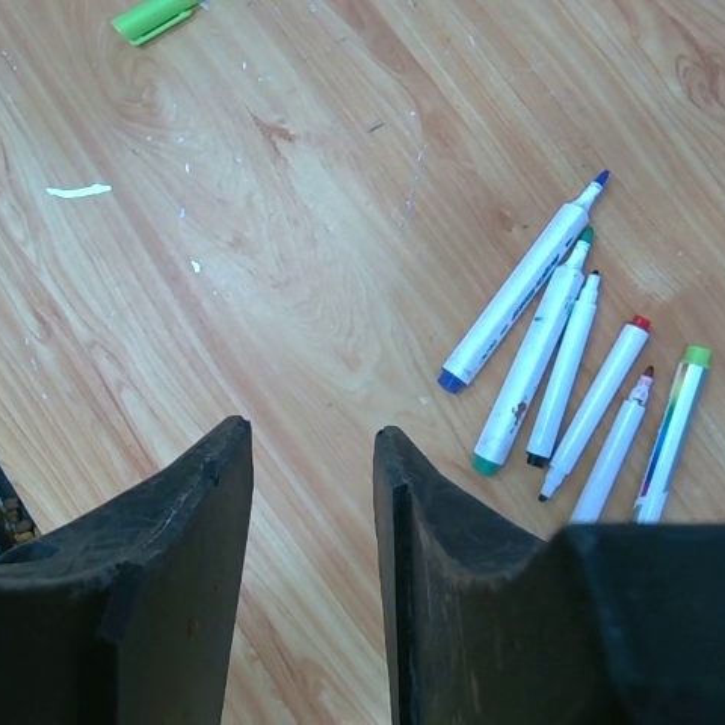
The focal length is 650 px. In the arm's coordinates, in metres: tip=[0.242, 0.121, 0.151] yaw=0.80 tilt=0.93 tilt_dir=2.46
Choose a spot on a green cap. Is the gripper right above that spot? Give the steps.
Green cap: at (697, 354)
Where the gripper would land: (362, 415)
Gap right in the picture ≈ 0.135 m
Gap up in the picture ≈ 0.025 m
Picture right, in the arm's axes = (cos(yaw), sin(yaw)) = (cos(0.80), sin(0.80)) = (0.697, 0.717)
Picture up, in the arm's axes = (-sin(yaw), cos(yaw)) = (-0.717, 0.697)
Move = gap right × picture right + gap up × picture up = 0.135 × (0.697, 0.717) + 0.025 × (-0.717, 0.697) = (0.076, 0.114) m
Target = tip + move = (0.242, 0.121) + (0.076, 0.114) = (0.318, 0.235) m
Distance to move = √(0.076² + 0.114²) = 0.137 m
Lined up (within 0.02 m)? 0.137 ≥ 0.02, so no
